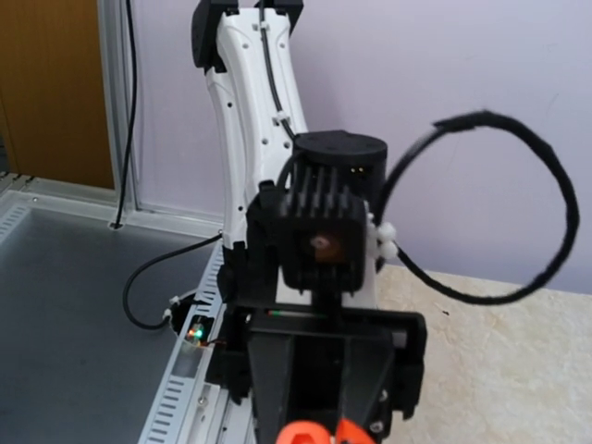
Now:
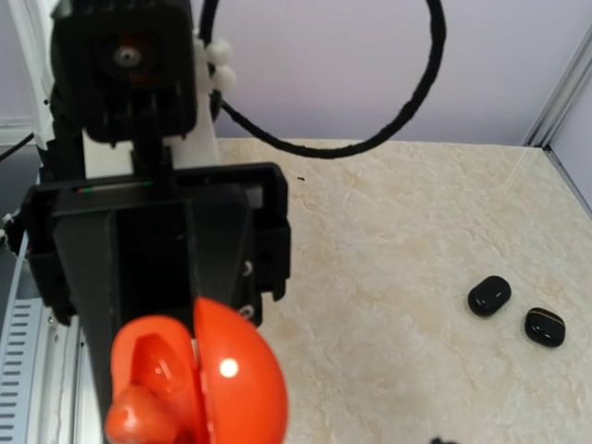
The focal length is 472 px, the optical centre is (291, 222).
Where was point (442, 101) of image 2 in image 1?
[587, 253]
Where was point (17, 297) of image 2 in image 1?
[172, 372]
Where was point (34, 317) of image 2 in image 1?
[185, 395]
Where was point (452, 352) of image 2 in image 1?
out of view
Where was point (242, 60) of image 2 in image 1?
[406, 194]
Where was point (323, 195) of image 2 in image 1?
[464, 332]
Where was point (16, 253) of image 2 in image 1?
[177, 333]
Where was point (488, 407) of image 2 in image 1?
out of view
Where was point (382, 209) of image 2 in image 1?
[519, 353]
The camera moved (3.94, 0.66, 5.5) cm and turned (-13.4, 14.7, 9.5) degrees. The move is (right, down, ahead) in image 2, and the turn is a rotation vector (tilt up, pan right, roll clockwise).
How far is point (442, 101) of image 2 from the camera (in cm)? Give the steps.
In image 1: (587, 253)
Lens distortion: too large to triangulate
Estimated depth ≈ 77.4 cm
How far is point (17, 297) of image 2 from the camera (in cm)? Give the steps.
In image 1: (172, 372)
Lens distortion: too large to triangulate
Estimated depth ≈ 46.3 cm
